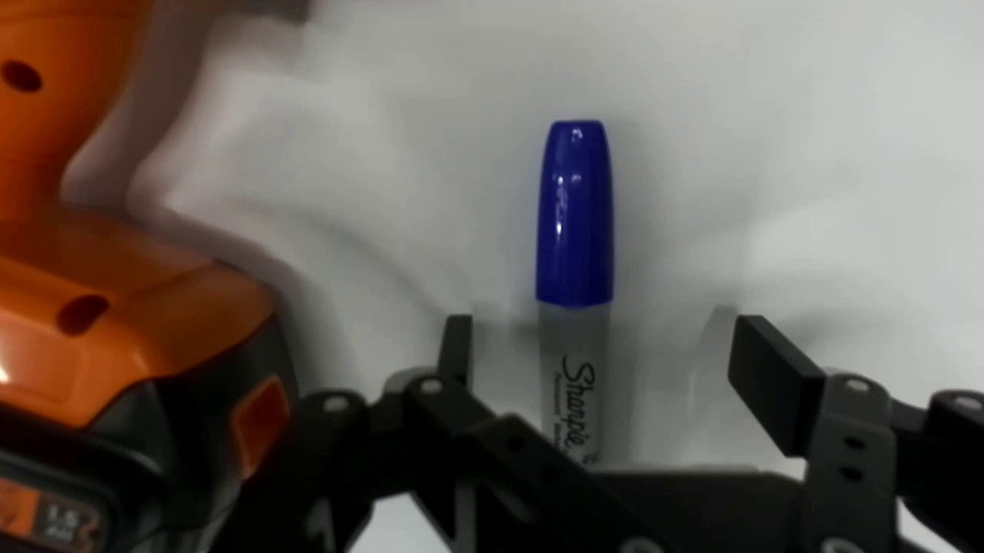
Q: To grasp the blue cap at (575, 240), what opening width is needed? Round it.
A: roughly 2 centimeters
